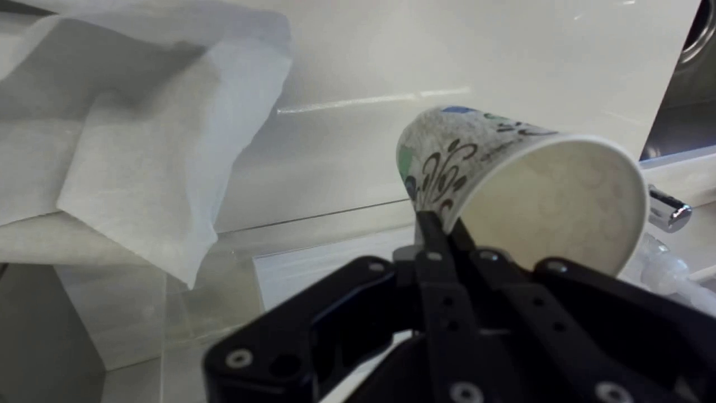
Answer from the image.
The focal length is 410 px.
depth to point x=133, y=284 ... 0.341 metres
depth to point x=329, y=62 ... 0.309 metres
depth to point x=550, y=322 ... 0.090 metres
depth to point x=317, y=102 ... 0.321 metres
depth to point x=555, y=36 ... 0.369 metres
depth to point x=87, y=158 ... 0.225 metres
